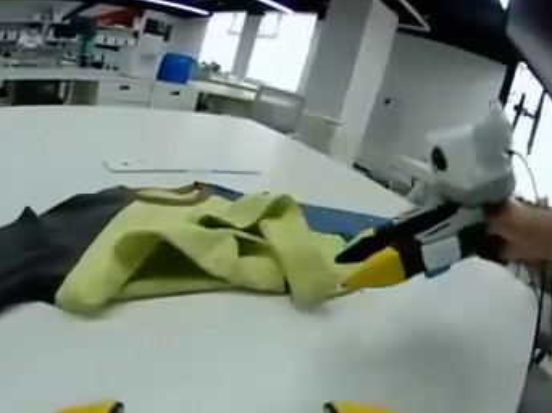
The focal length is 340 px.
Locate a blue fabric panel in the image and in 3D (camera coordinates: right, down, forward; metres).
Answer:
[334,218], at (0.098, 0.018, 0.559)

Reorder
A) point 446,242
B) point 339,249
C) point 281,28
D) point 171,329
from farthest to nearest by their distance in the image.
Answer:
point 281,28
point 339,249
point 446,242
point 171,329

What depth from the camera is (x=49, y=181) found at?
14.94 inches

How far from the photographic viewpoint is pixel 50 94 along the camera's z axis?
2.62 metres

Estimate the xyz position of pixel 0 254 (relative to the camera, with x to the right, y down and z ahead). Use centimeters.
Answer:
(-23.3, 3.2, 21.9)

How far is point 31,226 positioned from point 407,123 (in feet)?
18.21

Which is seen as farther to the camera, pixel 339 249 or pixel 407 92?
pixel 407 92

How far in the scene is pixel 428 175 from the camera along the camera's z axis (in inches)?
90.24

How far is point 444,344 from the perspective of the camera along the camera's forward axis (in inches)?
12.52

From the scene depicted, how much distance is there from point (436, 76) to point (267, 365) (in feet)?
18.70

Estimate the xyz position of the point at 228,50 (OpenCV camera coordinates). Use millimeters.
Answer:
(-860, -3264, 6511)

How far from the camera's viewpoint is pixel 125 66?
232.9 centimetres

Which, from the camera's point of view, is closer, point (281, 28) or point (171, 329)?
point (171, 329)

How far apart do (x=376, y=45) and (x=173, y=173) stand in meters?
4.83

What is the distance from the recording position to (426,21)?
441.0 centimetres

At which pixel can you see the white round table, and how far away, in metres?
[221, 384], 0.193 metres

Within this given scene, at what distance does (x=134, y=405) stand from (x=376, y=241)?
0.792 ft

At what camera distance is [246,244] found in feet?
1.09

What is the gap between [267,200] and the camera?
1.200ft
